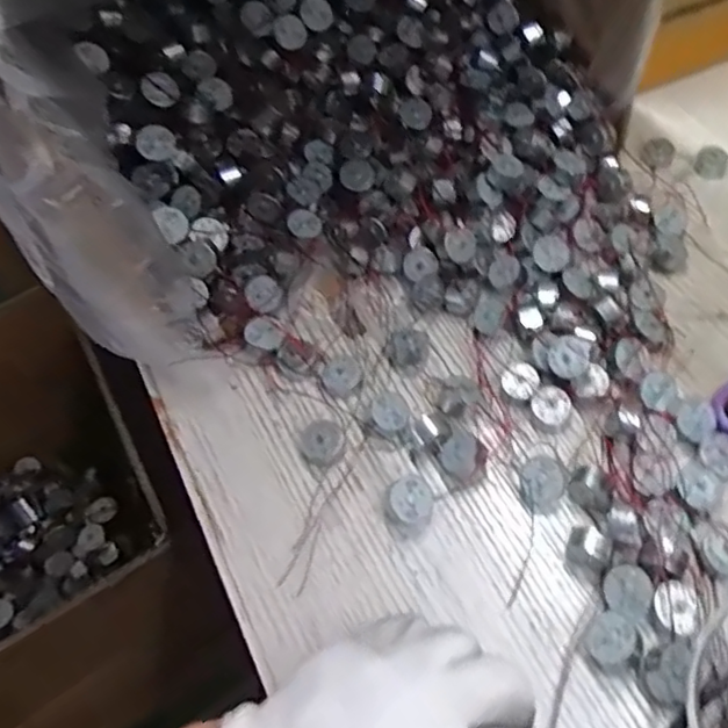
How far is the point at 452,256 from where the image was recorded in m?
0.441

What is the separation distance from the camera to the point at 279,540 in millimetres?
399

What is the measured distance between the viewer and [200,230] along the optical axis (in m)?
0.455

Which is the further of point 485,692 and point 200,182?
point 200,182

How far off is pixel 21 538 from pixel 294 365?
386 millimetres

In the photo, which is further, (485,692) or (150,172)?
(150,172)

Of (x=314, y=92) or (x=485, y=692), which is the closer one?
(x=485, y=692)

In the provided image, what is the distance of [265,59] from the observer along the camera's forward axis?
50.4cm

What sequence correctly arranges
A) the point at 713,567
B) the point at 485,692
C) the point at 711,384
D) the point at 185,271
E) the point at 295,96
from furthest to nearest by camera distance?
the point at 295,96 > the point at 185,271 > the point at 711,384 > the point at 713,567 > the point at 485,692

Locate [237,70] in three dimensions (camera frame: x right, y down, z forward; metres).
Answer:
(-0.091, -0.216, 0.507)

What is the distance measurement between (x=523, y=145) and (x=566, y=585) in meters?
0.287

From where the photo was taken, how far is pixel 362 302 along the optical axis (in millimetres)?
466

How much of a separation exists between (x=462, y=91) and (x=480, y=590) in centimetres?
33.0

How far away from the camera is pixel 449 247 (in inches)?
17.29

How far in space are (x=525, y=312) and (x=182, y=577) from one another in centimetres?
28.5

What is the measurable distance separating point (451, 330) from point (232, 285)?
143 mm

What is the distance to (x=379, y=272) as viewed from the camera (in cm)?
46.8

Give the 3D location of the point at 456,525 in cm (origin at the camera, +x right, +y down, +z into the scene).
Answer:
(5.2, 8.5, 38.2)

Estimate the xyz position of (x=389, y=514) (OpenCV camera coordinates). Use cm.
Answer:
(1.6, 8.0, 39.1)

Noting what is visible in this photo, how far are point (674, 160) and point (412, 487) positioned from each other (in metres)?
0.325

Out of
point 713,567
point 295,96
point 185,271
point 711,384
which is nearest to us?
point 713,567

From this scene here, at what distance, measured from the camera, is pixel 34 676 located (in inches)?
20.21

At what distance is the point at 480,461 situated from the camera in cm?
38.3
